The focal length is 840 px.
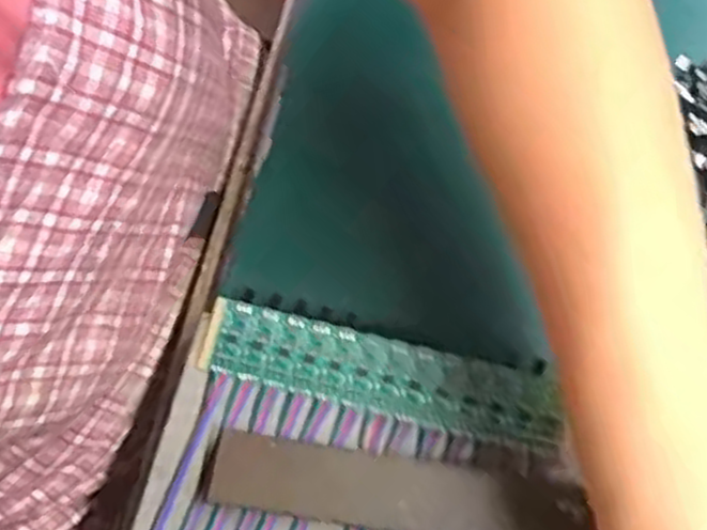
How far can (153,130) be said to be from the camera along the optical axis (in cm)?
31.4

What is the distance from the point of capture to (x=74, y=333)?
350 millimetres

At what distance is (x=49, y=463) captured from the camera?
423 mm

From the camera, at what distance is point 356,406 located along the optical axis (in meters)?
0.36

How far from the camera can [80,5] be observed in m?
0.26

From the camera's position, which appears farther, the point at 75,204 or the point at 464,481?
the point at 464,481

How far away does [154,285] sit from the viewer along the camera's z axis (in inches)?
15.18

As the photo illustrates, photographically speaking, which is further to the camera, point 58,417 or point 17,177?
point 58,417

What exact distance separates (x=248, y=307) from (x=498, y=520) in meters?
0.14

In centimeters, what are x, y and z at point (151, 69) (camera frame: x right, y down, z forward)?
(-7.0, -6.8, 29.5)

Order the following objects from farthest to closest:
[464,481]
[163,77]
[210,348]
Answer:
[210,348] > [464,481] > [163,77]

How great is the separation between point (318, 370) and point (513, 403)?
0.284 feet

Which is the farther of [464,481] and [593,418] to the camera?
[464,481]

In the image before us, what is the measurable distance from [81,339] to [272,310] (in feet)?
0.27

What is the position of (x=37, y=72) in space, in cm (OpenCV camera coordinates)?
(-9.5, -5.8, 25.6)

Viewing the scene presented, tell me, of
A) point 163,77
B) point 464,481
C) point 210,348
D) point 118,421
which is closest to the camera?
point 163,77

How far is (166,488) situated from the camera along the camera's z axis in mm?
360

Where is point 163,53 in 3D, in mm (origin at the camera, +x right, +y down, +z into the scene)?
(-67, -74, 297)

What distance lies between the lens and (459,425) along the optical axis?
35.8 cm

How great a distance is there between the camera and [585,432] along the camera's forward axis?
10.30 inches

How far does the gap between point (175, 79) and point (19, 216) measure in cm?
7.4
